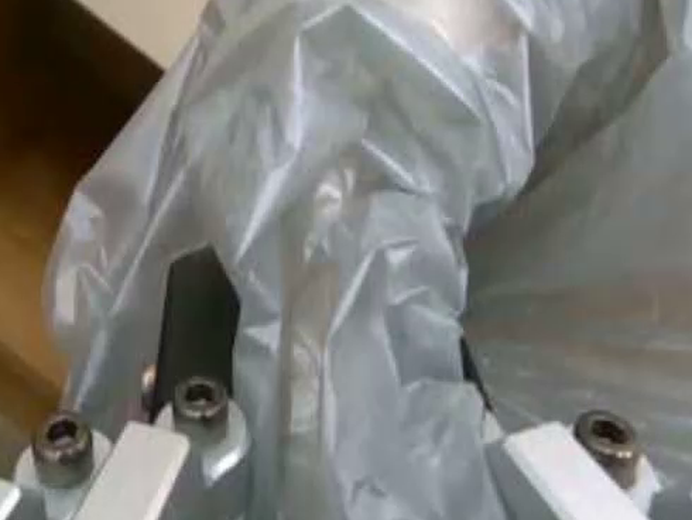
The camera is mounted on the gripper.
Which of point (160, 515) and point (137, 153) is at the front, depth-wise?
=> Point (160, 515)
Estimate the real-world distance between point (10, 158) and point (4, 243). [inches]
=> Around 3.0 inches
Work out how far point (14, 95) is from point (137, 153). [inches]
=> Around 20.9 inches
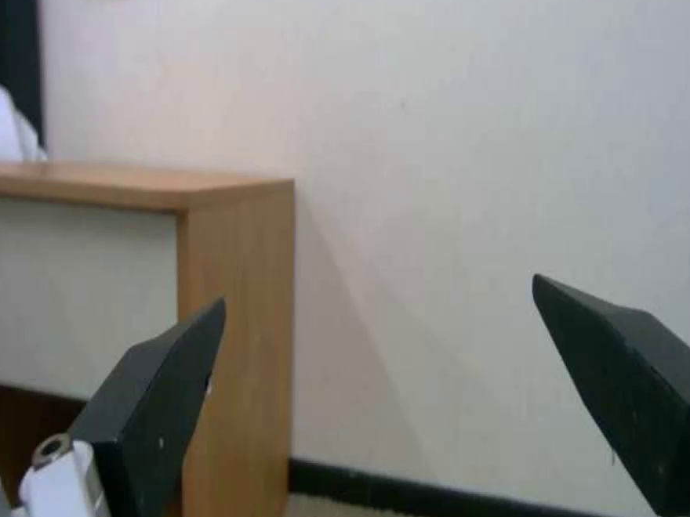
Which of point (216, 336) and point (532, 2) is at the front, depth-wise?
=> Point (216, 336)
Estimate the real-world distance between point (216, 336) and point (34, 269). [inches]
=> Around 14.0 inches
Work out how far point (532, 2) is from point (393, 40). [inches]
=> Around 8.1 inches
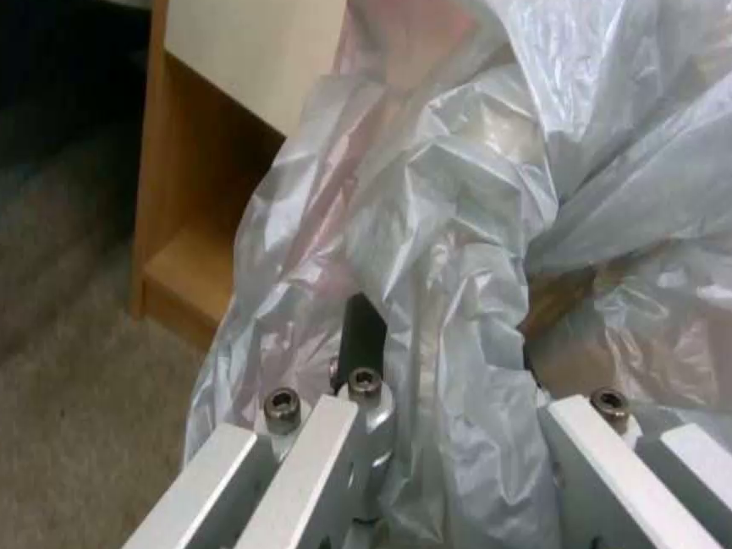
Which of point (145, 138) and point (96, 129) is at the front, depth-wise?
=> Point (145, 138)
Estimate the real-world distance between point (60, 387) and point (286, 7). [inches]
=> Around 15.1 inches
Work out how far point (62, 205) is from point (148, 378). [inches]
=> Around 9.3 inches
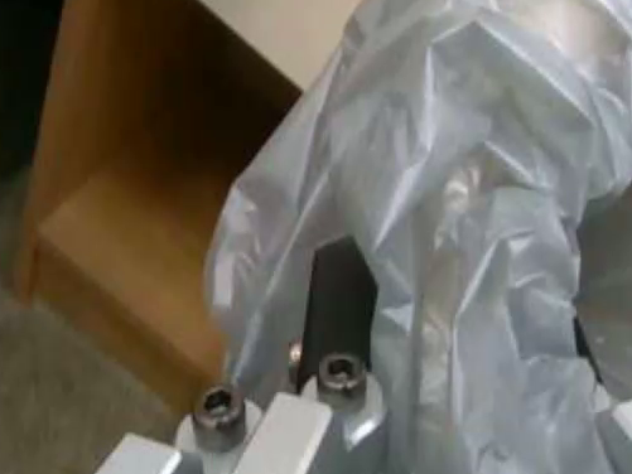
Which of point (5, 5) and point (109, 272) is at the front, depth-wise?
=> Point (109, 272)
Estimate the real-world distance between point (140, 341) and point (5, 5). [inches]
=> Around 14.2 inches
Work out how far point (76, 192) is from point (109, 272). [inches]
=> Around 2.6 inches
